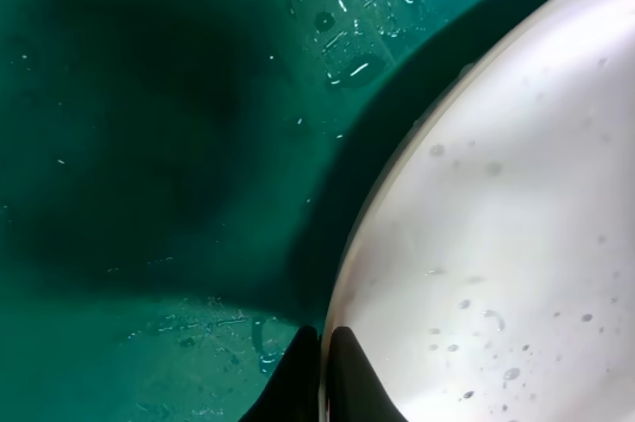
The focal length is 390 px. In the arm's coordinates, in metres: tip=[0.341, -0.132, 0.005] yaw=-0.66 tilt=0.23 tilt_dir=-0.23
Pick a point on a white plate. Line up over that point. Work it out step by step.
White plate: at (538, 231)
Where the gripper would land: (313, 321)
Error right in the picture ≈ 0.065 m
Error up in the picture ≈ 0.022 m
Picture right, in the arm's axes = (cos(yaw), sin(yaw)) = (cos(-0.66), sin(-0.66)) = (0.790, -0.613)
Picture up, in the arm's axes = (-sin(yaw), cos(yaw)) = (0.613, 0.790)
Move = error right · picture right + error up · picture up = 0.065 · (0.790, -0.613) + 0.022 · (0.613, 0.790) = (0.065, -0.022) m
Goal = tip + move = (0.341, -0.132) + (0.065, -0.022) = (0.406, -0.154) m
Length of the move = √(0.065² + (-0.022)²) = 0.069 m
Lined up already (within 0.02 m)? 0.069 ≥ 0.02, so no
